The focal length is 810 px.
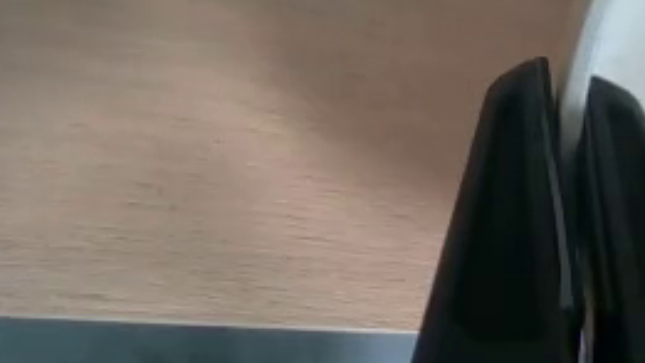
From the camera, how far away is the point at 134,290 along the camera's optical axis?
16.2 centimetres

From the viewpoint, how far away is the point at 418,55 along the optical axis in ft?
0.608

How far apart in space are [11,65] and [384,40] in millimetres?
73

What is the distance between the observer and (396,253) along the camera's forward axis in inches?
7.13

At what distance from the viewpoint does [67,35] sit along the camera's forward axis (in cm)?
16.1

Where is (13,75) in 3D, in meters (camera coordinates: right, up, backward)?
(-0.053, 0.019, -0.158)

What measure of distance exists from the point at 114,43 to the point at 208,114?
0.022 meters

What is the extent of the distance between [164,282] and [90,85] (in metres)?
0.039

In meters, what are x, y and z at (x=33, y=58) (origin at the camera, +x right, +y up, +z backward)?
(-0.051, 0.023, -0.159)

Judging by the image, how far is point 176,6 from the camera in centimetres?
16.8

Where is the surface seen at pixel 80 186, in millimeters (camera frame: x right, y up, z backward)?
(-43, -1, -160)

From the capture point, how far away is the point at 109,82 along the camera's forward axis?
0.535 ft

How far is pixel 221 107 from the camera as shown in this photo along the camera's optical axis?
0.170 metres

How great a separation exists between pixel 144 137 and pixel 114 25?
0.072 ft

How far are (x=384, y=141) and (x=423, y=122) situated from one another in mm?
11

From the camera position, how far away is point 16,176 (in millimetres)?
157

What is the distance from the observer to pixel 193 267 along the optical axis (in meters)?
0.166
